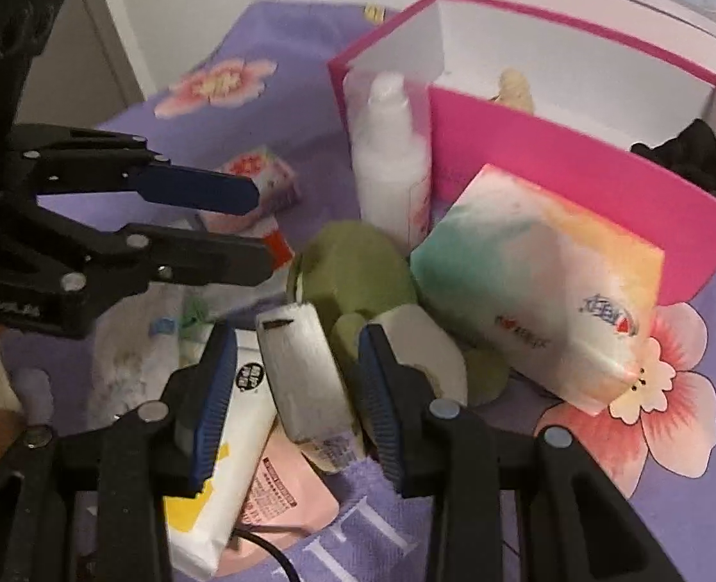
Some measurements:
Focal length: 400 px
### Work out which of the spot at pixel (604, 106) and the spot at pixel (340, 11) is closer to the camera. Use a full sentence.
Of the spot at pixel (604, 106) and the spot at pixel (340, 11), the one in front from the camera's view is the spot at pixel (604, 106).

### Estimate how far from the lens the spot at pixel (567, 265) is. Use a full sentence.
In this image, the depth of the spot at pixel (567, 265) is roughly 17 cm.

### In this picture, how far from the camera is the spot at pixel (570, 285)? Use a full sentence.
The camera depth at the spot at pixel (570, 285) is 16 cm.

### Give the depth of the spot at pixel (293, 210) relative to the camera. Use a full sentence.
Measured from the camera, the spot at pixel (293, 210) is 28 cm away.

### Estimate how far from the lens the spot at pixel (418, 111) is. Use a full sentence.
Measured from the camera, the spot at pixel (418, 111) is 18 cm away.

